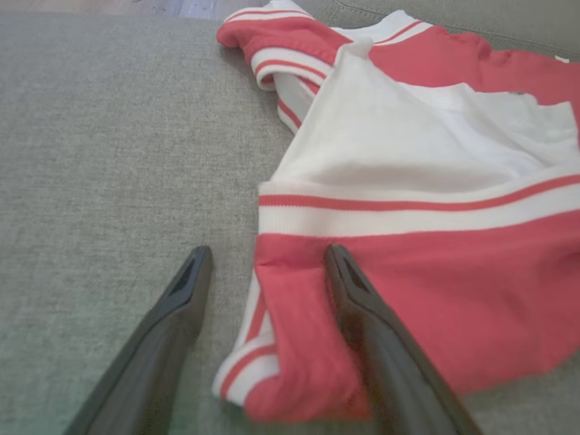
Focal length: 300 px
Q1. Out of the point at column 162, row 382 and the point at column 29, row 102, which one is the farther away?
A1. the point at column 29, row 102

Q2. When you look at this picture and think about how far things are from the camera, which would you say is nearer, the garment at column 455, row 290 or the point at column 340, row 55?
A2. The garment at column 455, row 290 is in front.

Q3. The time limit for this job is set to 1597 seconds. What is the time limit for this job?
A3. The time limit is 1597 seconds.

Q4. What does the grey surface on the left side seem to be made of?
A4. It seems to be made of woven fabric.

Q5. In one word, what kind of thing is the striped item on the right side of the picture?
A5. Clothing

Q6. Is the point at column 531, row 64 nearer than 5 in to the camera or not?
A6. no

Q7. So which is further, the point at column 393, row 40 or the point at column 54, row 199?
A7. Looks like the point at column 393, row 40.

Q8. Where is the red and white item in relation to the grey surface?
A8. On top of the grey surface

